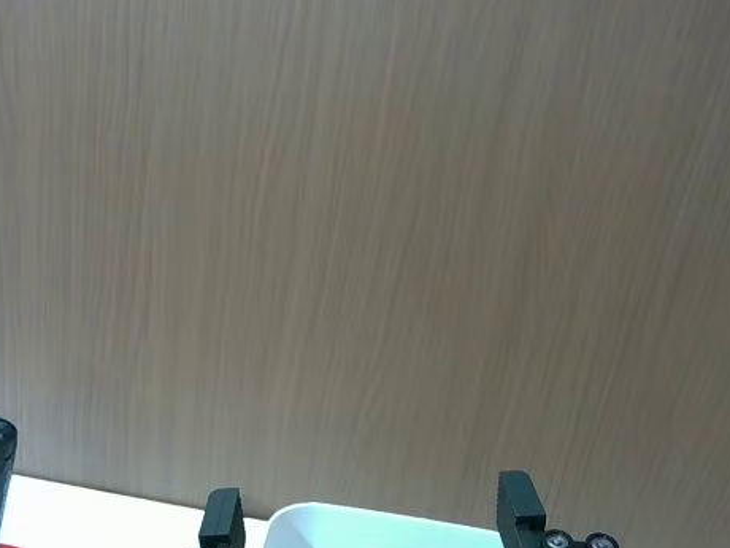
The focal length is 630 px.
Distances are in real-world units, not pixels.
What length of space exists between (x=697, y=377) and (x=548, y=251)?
14.4 centimetres

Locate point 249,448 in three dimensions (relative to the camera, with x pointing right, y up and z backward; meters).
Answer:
(-0.094, -0.143, -0.502)

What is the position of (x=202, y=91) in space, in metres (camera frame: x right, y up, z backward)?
(-0.110, 0.123, -0.425)

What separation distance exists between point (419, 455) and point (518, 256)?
176mm

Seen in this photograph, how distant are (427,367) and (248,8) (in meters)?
0.28

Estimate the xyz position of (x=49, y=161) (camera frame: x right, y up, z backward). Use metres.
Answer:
(-0.226, 0.081, -0.447)

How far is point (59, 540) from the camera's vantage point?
1.529 feet

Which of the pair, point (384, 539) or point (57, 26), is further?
point (57, 26)

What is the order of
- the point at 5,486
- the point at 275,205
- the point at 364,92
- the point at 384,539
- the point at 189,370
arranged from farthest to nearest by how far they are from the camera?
the point at 189,370
the point at 275,205
the point at 364,92
the point at 384,539
the point at 5,486

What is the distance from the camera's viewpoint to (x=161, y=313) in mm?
473

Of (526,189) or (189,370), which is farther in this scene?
(189,370)

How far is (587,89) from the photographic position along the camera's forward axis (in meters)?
0.40

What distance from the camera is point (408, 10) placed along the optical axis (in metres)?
0.40

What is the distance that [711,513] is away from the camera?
1.565 feet

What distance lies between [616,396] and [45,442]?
18.21 inches

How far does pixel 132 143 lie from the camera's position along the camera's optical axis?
1.440 feet

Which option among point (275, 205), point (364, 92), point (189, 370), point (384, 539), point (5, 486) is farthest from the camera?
point (189, 370)

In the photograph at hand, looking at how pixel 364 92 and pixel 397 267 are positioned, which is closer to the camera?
pixel 364 92

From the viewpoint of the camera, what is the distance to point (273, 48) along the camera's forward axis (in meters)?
0.41

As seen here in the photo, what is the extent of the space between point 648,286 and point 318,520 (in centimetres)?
27.0

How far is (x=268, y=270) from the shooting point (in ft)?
1.50

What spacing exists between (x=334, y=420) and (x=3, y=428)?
0.24 meters

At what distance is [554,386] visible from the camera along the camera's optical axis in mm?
460
